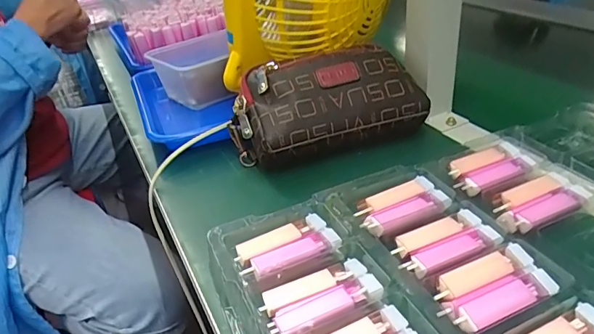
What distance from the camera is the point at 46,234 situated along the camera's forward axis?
28.54 inches

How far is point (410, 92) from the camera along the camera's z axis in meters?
0.453

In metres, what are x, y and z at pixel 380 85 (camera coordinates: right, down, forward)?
(0.084, -0.081, 0.453)

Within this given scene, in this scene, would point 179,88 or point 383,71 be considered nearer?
point 383,71

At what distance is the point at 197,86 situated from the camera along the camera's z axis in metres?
0.615

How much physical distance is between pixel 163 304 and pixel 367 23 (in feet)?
1.588

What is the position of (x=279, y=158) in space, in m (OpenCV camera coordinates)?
(-0.016, -0.008, 0.430)

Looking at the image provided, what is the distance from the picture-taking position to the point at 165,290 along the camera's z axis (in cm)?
66.4

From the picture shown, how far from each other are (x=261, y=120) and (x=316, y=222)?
12.2 centimetres

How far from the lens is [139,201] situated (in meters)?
1.163

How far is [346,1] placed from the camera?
0.459 m

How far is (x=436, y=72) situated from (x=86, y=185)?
75.6 cm

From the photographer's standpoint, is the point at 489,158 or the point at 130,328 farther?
the point at 130,328

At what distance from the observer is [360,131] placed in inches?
17.58

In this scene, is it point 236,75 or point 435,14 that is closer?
point 435,14

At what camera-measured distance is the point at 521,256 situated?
304 millimetres

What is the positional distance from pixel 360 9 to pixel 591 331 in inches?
14.04

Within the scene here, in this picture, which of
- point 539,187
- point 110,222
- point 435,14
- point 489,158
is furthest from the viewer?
point 110,222

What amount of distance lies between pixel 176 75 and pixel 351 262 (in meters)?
0.369

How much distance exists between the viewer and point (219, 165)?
1.562 feet

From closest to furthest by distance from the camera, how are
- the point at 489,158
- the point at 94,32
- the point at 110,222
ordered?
the point at 489,158 < the point at 110,222 < the point at 94,32

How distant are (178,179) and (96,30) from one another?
30.37 inches

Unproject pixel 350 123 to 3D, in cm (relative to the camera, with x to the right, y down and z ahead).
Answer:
(5.1, -4.2, 43.8)
